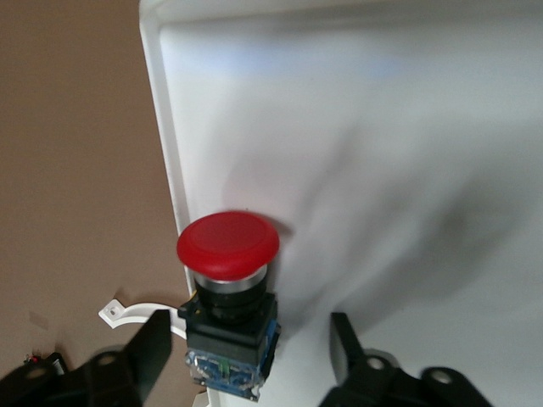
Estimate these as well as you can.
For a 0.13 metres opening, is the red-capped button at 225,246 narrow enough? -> yes
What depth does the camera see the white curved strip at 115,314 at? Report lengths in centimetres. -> ~38.9 centimetres
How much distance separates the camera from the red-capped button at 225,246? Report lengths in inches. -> ~6.5 inches
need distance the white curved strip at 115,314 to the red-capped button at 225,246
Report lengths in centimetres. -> ~29.8 centimetres
